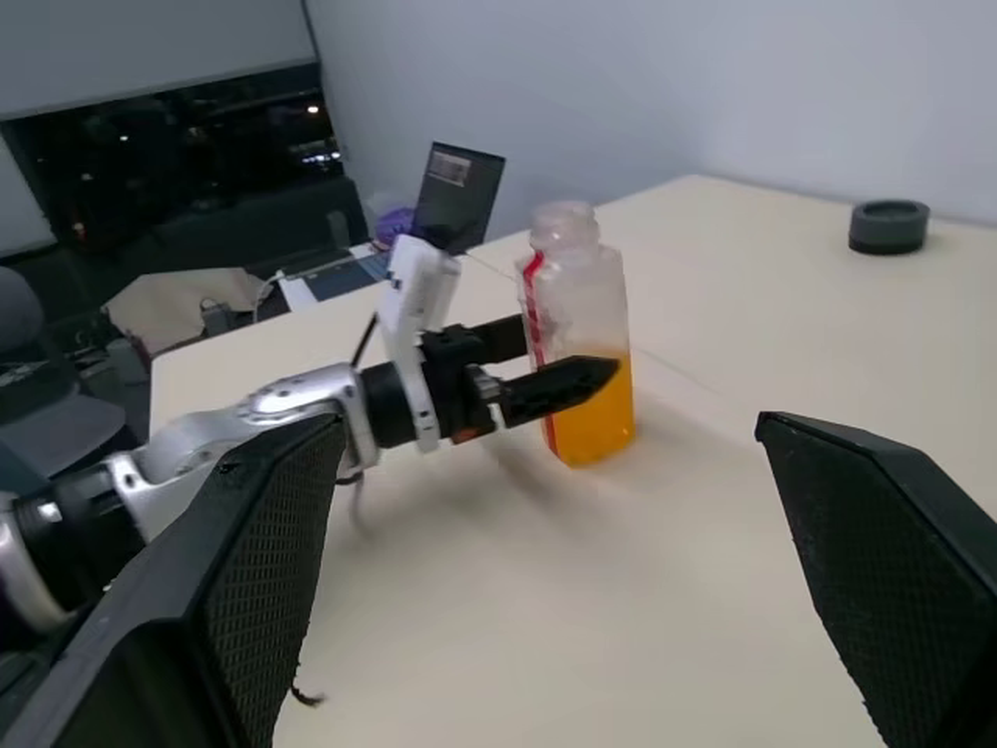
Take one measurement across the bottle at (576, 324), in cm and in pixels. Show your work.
Actual span ~ 15.7 cm
Endpoints: (562, 204), (592, 462)
Span in pixels = sqrt((592 - 562)**2 + (462 - 204)**2) = 260 px
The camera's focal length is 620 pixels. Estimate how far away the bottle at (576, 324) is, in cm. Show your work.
Distance = focal length * actual span / span in pixels = 620 * 15.7 / 260 = 37.4 cm
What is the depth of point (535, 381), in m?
0.333
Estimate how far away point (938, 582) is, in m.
0.062
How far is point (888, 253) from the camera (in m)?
0.545
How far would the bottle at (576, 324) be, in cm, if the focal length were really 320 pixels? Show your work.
Distance = focal length * actual span / span in pixels = 320 * 15.7 / 260 = 19.3 cm
